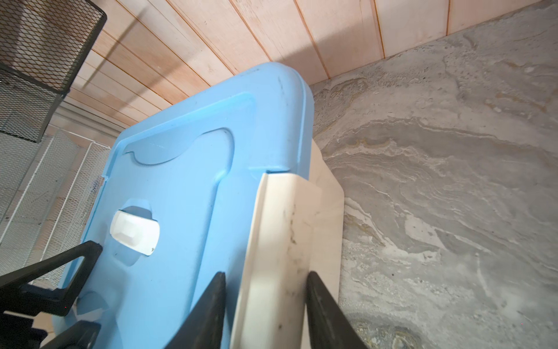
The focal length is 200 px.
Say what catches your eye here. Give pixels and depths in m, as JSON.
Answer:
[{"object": "white latch", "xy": [280, 230], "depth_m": 0.079}, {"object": "blue lid", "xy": [181, 181], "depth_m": 0.152}]

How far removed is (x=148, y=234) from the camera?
0.153 metres

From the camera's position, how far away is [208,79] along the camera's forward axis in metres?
0.373

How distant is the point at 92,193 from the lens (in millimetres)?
490

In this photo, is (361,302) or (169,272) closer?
(169,272)

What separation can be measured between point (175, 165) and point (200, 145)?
0.034 m

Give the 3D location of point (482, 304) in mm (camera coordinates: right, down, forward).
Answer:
(176, 101, 157)

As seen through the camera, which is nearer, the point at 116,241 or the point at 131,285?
the point at 131,285

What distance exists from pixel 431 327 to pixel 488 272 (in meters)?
0.064

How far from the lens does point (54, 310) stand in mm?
194

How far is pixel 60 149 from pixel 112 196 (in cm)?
36.8

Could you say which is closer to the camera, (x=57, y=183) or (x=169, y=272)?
(x=169, y=272)

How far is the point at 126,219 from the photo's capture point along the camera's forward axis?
0.595ft

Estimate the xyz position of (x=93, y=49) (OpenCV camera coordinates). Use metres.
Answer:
(-0.311, -0.208, 0.352)

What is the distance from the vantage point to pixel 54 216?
1.512 feet

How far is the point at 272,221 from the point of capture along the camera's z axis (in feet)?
0.269

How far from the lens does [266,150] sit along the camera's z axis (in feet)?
0.334

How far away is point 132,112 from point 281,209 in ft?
1.978
